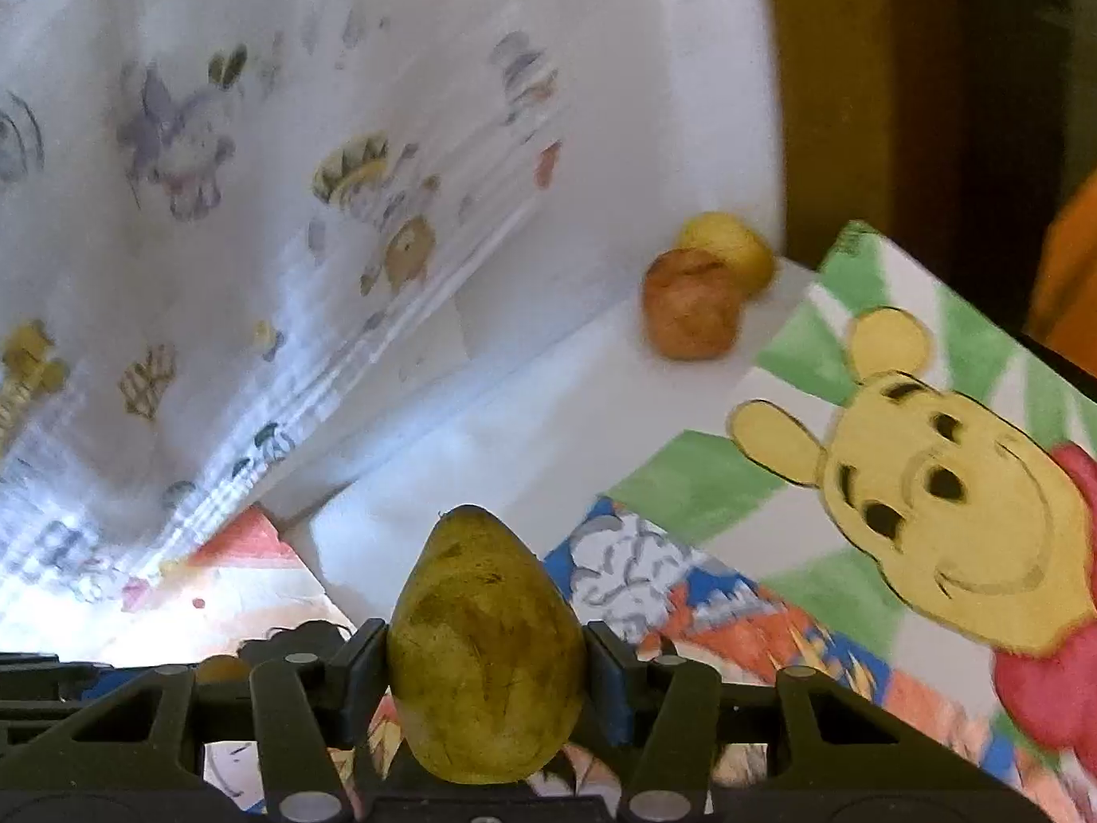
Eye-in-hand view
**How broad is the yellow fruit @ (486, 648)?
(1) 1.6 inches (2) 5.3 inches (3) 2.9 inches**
(1)

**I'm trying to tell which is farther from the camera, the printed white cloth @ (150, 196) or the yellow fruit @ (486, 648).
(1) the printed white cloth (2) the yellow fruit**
(1)

